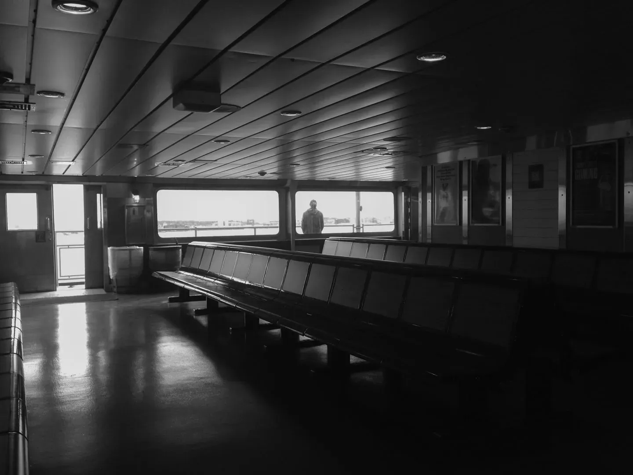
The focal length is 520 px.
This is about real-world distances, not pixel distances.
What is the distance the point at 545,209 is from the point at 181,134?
17.8 ft

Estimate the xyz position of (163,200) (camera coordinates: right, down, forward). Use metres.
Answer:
(-3.91, -0.94, 13.34)

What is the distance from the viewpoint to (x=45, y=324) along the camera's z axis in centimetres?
775

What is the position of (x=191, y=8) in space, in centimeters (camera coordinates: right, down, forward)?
(-69, -126, 286)

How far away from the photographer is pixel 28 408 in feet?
13.4

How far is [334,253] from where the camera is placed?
36.2 feet

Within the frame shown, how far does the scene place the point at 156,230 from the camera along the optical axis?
515 inches

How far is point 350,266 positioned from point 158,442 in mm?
2523

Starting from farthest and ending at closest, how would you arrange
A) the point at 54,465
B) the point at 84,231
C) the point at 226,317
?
the point at 84,231 > the point at 226,317 > the point at 54,465

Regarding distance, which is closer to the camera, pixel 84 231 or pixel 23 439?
pixel 23 439

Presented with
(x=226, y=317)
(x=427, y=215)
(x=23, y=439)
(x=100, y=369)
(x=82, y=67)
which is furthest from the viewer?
(x=427, y=215)

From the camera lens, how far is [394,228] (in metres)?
17.2

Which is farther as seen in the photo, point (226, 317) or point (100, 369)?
point (226, 317)

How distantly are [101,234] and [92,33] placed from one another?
1014 centimetres

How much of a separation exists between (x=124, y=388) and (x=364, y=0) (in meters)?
3.70

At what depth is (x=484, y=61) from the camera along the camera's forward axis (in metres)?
3.93

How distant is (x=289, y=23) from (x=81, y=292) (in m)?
10.3

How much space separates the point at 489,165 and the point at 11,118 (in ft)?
23.5

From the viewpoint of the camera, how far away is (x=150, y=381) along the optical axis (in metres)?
4.75

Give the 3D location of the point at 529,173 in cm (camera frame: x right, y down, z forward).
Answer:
(338, -101, 827)

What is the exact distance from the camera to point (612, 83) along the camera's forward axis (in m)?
4.54

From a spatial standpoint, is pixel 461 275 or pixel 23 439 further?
pixel 461 275

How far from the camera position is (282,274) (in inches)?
257
